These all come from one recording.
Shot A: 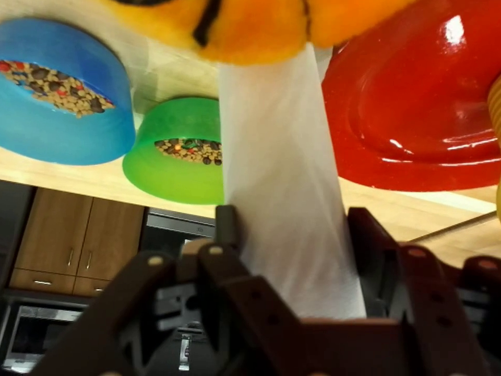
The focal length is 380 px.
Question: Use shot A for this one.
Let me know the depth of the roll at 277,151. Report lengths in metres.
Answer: Looks like 0.156 m.

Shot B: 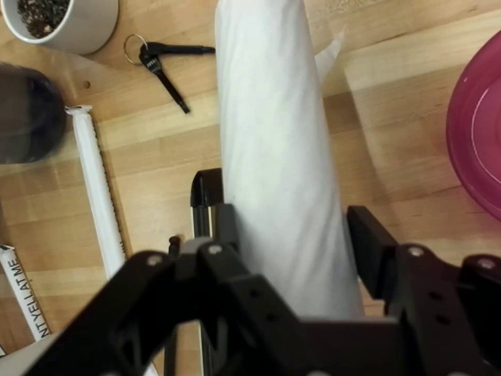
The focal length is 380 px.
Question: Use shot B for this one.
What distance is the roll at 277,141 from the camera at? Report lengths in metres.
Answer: 0.154 m from the camera.

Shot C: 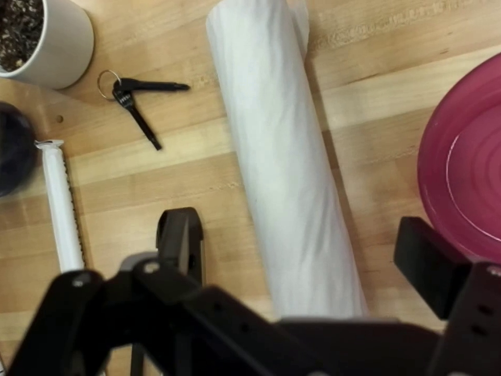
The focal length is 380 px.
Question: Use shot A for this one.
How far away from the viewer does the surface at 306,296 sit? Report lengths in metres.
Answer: 0.136 m from the camera.

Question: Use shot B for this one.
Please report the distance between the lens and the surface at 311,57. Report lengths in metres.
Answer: Looks like 0.177 m.

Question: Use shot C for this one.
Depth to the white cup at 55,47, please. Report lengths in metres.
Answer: Its depth is about 0.283 m.

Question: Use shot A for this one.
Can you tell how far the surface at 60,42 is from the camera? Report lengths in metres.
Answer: I'd say 0.226 m.

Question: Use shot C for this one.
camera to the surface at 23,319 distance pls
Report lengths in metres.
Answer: It's 0.356 m away.

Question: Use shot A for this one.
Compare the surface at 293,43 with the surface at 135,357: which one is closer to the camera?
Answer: Pretty sure it's the surface at 135,357.

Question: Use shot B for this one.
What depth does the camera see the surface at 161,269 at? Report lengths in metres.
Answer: That's 0.109 m.

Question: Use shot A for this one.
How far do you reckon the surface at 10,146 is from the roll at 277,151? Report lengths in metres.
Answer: My estimate is 0.239 m.

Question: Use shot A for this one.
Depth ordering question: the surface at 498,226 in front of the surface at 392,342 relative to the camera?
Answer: No

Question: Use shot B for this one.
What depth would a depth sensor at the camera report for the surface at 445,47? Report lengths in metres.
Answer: I'd estimate 0.252 m.

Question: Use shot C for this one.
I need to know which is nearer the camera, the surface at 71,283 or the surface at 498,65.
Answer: The surface at 71,283 is the nearer one.

